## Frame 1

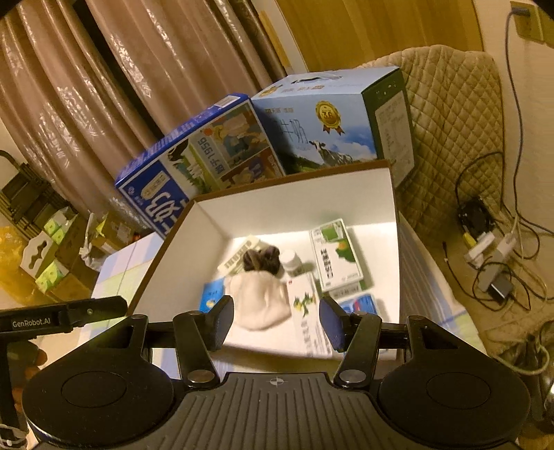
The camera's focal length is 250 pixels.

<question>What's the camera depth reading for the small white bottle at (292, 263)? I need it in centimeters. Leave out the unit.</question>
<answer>36.1</answer>
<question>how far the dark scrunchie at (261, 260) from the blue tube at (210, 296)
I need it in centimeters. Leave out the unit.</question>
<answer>12.5</answer>
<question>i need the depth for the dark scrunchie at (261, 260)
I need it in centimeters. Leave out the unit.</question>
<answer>38.3</answer>
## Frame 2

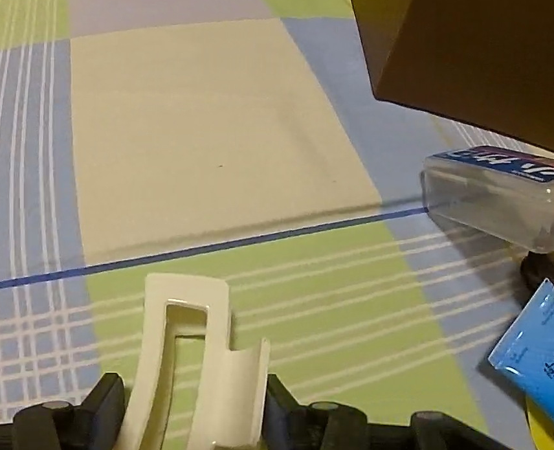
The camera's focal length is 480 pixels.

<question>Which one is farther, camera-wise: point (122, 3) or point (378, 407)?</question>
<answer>point (122, 3)</answer>
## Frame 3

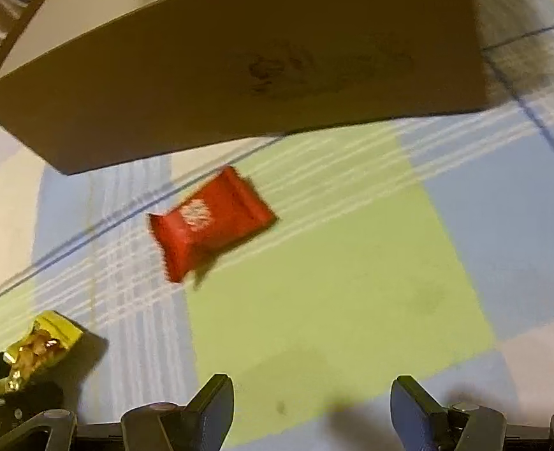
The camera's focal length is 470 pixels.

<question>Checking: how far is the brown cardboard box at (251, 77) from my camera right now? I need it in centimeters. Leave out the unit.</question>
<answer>25.9</answer>
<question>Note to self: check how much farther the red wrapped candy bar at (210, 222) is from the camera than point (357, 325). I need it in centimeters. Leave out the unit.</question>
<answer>4.7</answer>
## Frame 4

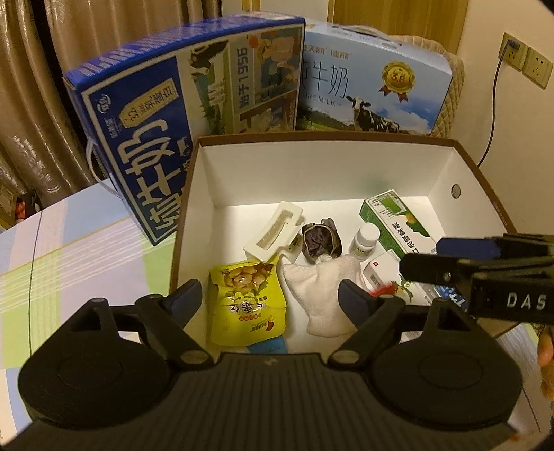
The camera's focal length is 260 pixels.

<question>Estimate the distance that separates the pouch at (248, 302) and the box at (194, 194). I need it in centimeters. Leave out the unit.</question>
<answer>11.8</answer>
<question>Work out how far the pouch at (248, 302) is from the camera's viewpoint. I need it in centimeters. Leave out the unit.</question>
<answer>24.8</answer>
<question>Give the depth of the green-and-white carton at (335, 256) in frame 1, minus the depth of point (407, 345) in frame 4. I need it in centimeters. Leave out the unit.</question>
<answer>28.8</answer>
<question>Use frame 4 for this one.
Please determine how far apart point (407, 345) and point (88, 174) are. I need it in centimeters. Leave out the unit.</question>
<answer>154.1</answer>
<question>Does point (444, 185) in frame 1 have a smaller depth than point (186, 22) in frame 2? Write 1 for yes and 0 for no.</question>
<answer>0</answer>
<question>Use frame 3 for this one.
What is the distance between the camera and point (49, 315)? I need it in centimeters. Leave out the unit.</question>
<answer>28.8</answer>
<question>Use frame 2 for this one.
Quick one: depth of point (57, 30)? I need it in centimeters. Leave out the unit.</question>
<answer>27.9</answer>
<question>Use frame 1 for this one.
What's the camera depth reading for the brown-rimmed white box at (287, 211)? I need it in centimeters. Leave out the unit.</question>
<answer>42.1</answer>
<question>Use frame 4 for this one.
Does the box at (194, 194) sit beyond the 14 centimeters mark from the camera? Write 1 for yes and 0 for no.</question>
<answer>1</answer>
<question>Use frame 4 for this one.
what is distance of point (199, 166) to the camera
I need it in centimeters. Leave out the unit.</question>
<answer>27.0</answer>
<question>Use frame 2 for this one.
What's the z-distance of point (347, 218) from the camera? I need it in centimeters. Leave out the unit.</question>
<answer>23.5</answer>
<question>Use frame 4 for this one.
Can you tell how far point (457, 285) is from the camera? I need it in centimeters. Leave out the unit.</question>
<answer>11.3</answer>
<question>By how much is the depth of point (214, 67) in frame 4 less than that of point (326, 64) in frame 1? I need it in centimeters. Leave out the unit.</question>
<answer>22.8</answer>
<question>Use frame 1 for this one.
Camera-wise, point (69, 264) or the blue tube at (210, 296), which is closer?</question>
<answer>blue tube at (210, 296)</answer>
